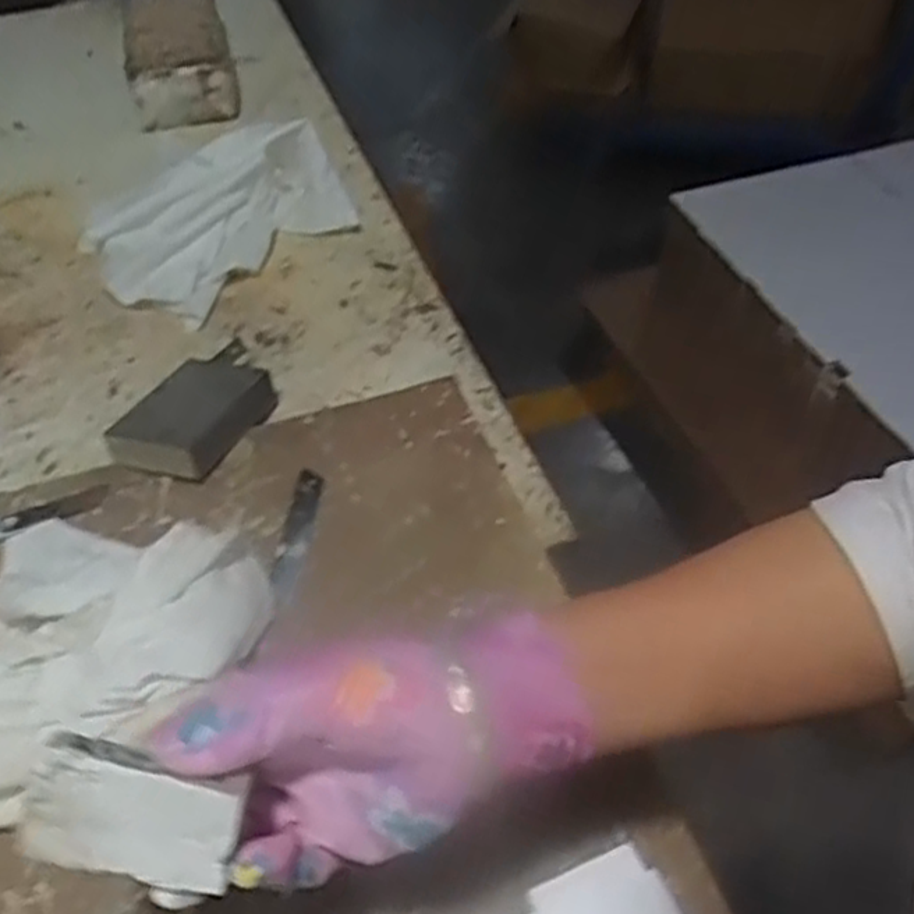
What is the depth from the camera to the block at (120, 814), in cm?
31.7
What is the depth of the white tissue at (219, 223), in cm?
78.1
